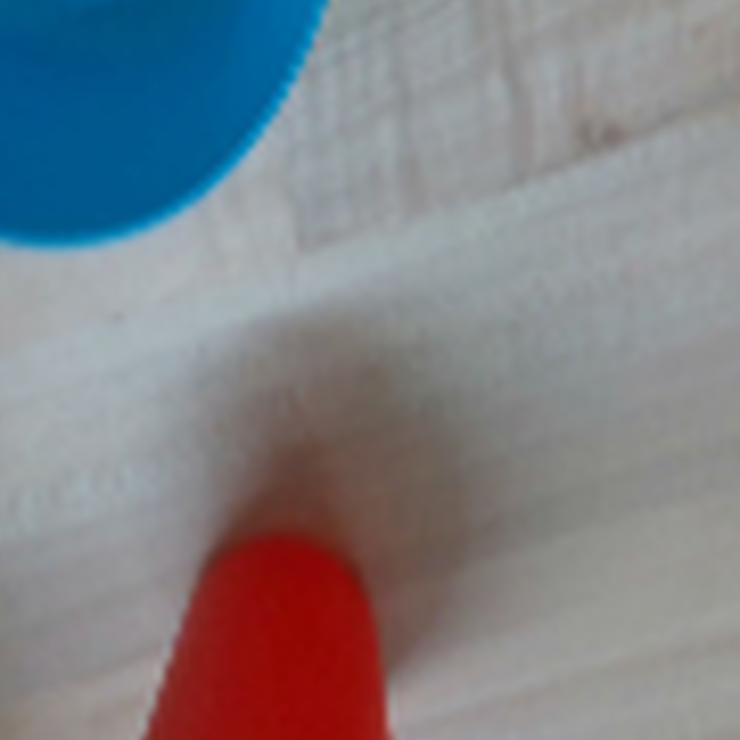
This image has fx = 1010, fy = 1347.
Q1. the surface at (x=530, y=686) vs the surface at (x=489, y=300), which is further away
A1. the surface at (x=530, y=686)

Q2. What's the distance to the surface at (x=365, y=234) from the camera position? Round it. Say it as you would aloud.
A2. twenty-two centimetres

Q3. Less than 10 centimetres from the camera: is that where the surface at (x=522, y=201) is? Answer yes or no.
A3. no

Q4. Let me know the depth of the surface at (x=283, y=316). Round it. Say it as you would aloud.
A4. twenty-three centimetres

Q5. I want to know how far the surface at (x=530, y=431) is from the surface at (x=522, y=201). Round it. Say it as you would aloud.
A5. four centimetres

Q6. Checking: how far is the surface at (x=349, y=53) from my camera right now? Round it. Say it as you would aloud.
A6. twenty-one centimetres

